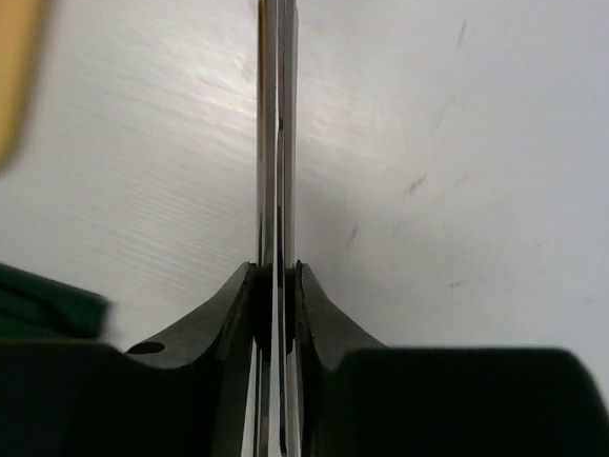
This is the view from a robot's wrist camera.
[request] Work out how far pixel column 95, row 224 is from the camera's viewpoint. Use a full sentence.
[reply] The distance from the camera to pixel column 95, row 224 is 21.1 cm.
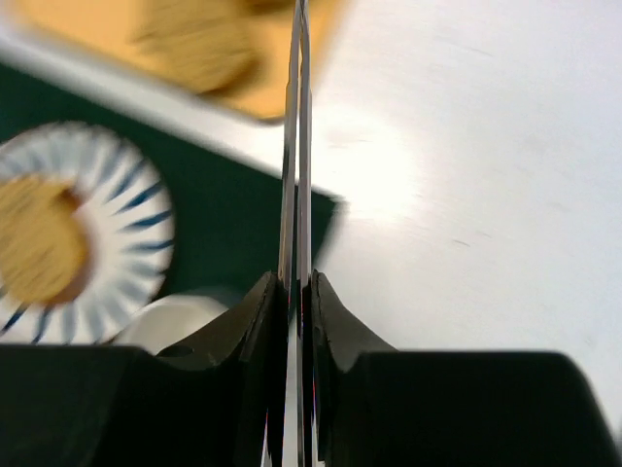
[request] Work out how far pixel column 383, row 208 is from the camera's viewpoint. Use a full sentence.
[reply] The distance from the camera to pixel column 383, row 208 is 34.2 cm.
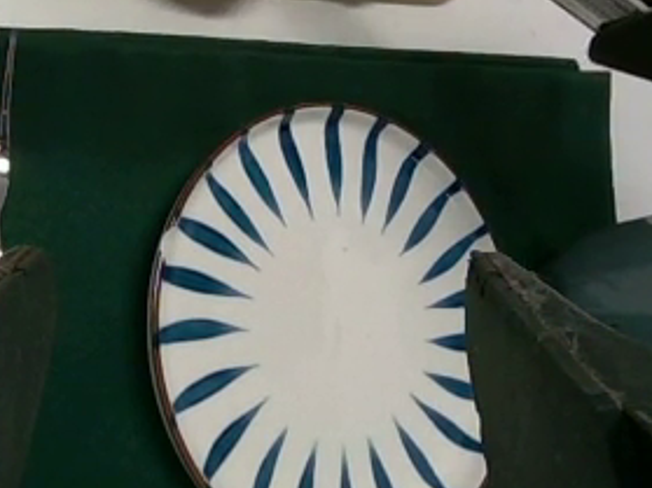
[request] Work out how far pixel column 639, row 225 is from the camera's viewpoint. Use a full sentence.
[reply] The distance from the camera to pixel column 639, row 225 is 46.8 cm.
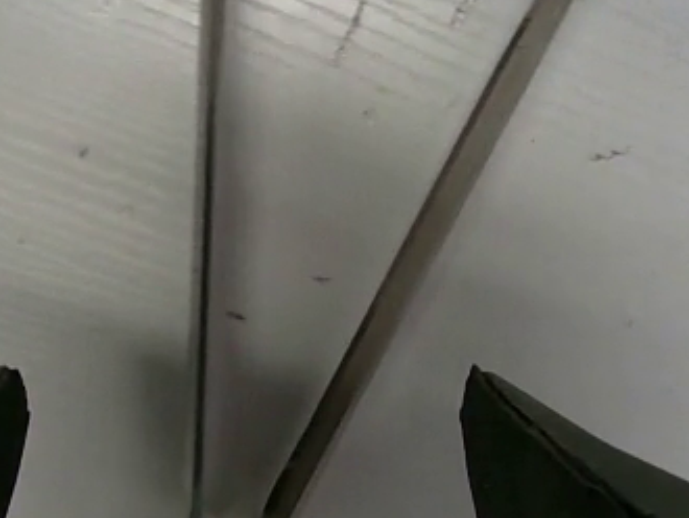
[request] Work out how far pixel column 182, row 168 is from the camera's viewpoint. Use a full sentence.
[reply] The distance from the camera to pixel column 182, row 168 is 18.4 cm.
